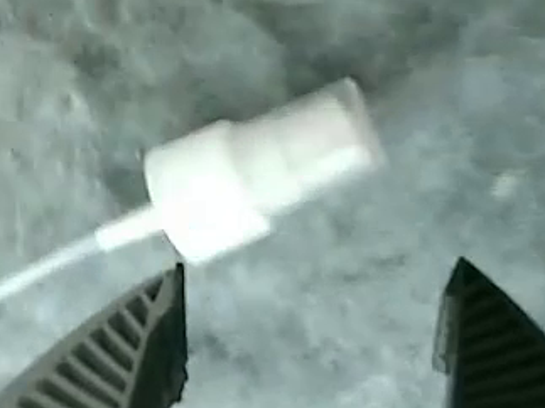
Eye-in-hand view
For this image, determine the depth of the surface at (534,193).
A: 90 mm B: 155 mm
B: 155 mm
Work out whether the surface at (169,332) or the surface at (80,66) is the more distant one.
A: the surface at (169,332) B: the surface at (80,66)
B: the surface at (80,66)
what is distance between the surface at (59,214) and the surface at (169,332)
A: 73 mm B: 184 mm C: 46 mm D: 116 mm
C: 46 mm
How much distance lies between the surface at (97,105) and the surface at (80,66), point to point?
8 mm
